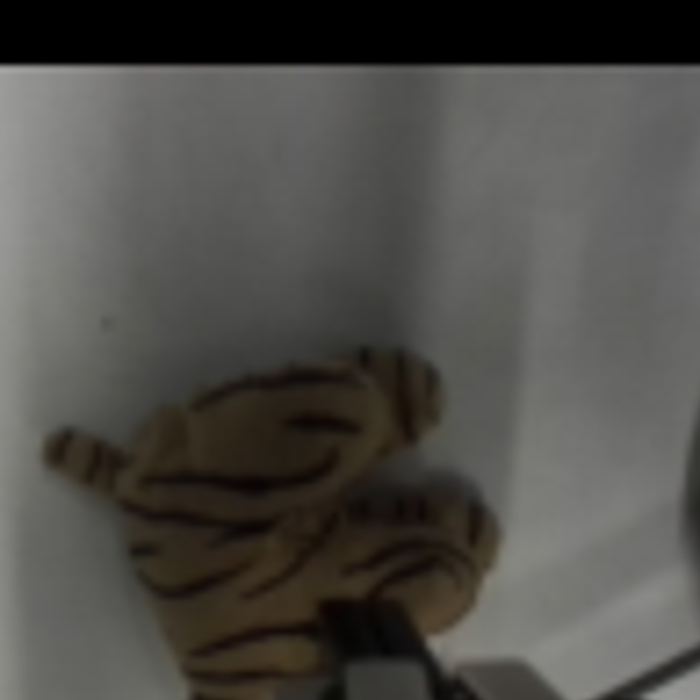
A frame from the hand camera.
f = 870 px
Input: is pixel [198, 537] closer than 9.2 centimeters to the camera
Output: no
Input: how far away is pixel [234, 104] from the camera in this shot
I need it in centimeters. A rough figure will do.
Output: Roughly 25 centimeters from the viewpoint.
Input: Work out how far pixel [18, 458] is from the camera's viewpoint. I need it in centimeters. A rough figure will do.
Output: Roughly 23 centimeters from the viewpoint.
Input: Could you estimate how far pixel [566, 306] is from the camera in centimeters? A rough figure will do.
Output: Around 27 centimeters.
